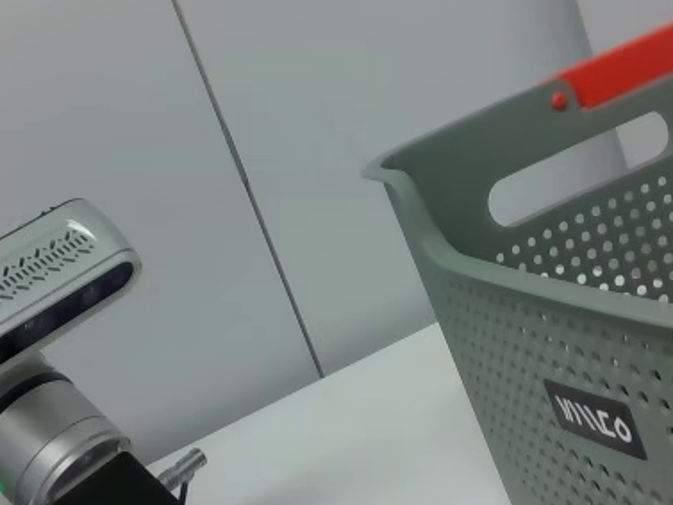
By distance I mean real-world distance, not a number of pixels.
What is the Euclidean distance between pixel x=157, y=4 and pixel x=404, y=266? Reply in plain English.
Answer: The estimated distance from pixel x=404, y=266 to pixel x=157, y=4 is 29.0 cm.
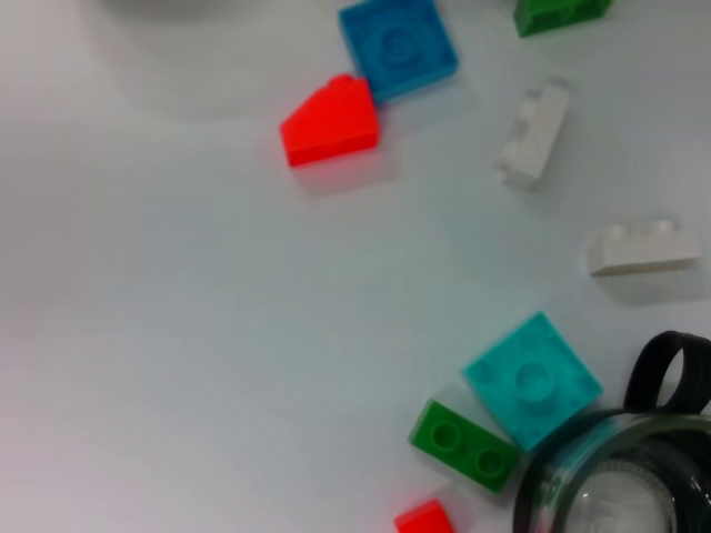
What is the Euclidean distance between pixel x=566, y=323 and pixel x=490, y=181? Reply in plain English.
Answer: The estimated distance from pixel x=490, y=181 to pixel x=566, y=323 is 5.5 cm.
